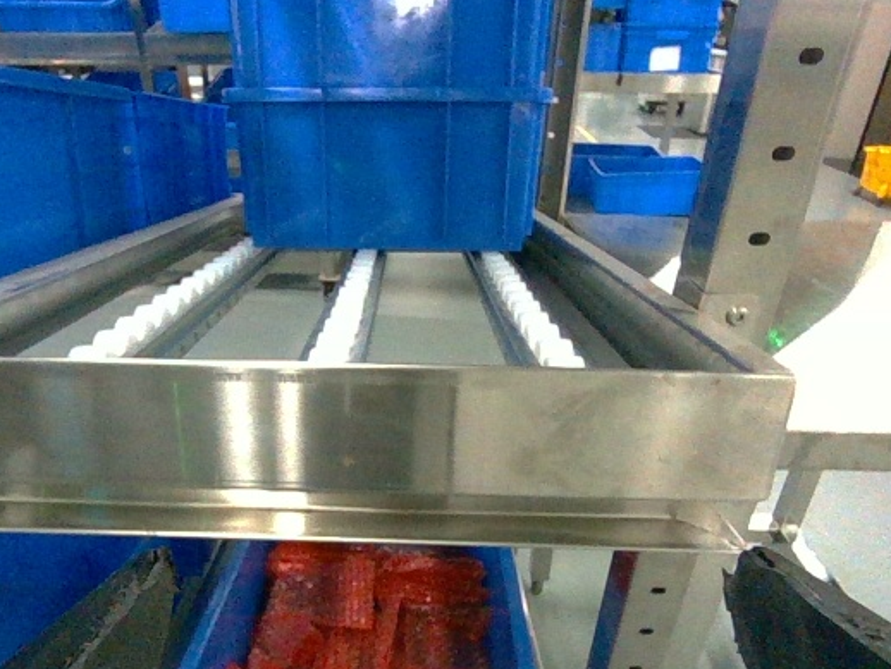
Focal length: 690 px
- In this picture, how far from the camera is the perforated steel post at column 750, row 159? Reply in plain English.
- 39.2 centimeters from the camera.
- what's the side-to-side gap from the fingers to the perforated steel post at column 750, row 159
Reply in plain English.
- About 19.5 centimeters right.
